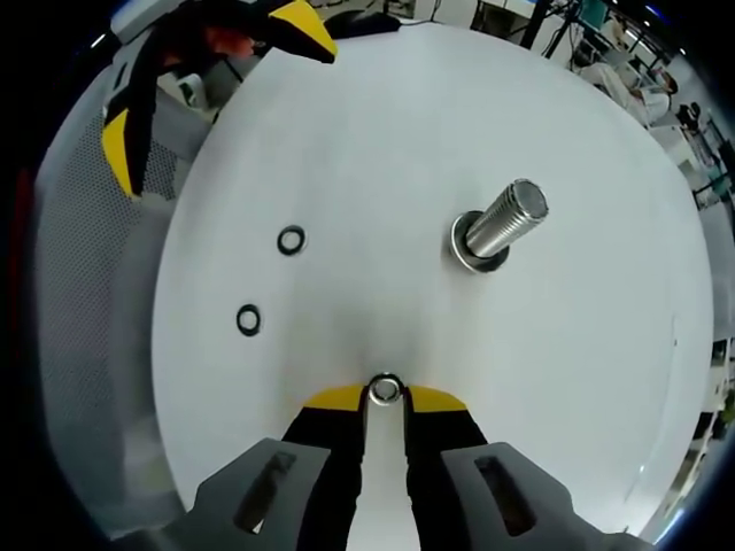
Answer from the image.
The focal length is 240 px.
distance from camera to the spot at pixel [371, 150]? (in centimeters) 15.2 cm.
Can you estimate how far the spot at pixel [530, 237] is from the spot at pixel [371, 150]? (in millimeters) 124 mm.
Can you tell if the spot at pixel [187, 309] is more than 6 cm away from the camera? Yes.
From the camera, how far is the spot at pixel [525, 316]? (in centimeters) 13.1 cm.
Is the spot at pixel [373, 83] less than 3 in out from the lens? No.
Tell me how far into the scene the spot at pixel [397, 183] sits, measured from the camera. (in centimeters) 14.6 cm.
